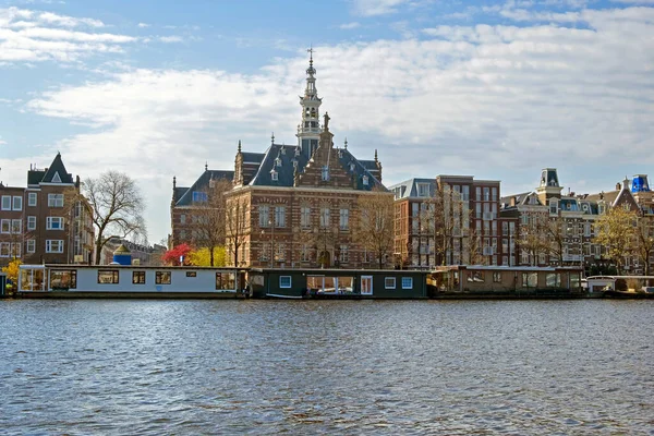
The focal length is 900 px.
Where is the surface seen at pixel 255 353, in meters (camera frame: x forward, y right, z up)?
(44.53, -3.53, -6.72)

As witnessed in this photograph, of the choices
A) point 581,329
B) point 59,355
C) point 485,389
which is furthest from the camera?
point 581,329

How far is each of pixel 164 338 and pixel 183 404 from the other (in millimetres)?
21971

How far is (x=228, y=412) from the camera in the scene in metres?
29.4

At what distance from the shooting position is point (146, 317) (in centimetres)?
6756

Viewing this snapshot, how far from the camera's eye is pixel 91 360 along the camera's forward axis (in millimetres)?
41375

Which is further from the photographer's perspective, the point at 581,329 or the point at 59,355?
the point at 581,329

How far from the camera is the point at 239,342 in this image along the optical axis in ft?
162

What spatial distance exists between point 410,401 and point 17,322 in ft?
125

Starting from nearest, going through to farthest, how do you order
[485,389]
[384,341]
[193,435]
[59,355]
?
[193,435] < [485,389] < [59,355] < [384,341]

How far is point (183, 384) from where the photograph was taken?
34.8 m

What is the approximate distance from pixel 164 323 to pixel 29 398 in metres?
31.6

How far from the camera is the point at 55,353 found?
43438mm

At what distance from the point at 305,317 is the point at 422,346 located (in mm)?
20777

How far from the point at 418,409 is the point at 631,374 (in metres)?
13.4

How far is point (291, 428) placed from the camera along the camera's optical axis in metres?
27.0

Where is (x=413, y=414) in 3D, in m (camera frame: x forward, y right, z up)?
(29.03, 2.80, -6.35)

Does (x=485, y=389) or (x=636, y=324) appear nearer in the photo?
(x=485, y=389)

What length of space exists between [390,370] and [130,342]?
668 inches

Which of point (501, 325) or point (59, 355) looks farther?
point (501, 325)

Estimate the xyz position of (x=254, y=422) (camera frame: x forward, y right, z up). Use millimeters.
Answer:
(27859, -2245, -6329)

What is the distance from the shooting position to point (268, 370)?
1526 inches

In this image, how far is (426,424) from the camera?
2753 cm
